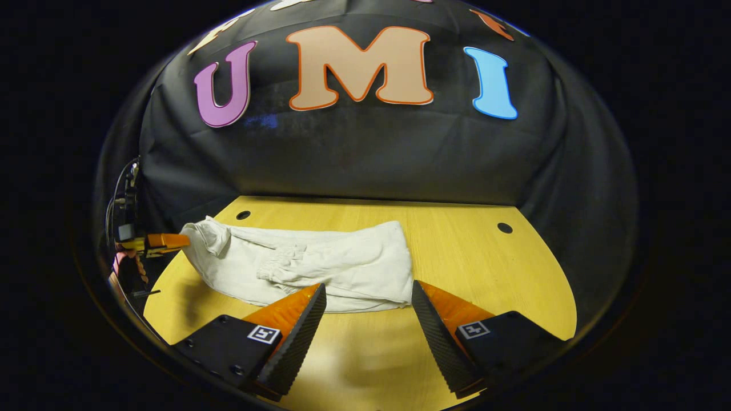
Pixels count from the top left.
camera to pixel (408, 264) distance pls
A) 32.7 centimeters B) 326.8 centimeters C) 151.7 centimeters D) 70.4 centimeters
A)
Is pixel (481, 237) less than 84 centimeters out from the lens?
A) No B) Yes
B)
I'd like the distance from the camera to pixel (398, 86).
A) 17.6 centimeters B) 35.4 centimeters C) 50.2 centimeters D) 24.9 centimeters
B)
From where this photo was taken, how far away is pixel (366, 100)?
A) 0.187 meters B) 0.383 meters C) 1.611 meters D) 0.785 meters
B)
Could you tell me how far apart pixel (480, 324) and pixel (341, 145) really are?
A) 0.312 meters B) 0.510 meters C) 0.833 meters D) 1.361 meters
B)
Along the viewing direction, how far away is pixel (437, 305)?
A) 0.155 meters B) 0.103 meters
B)
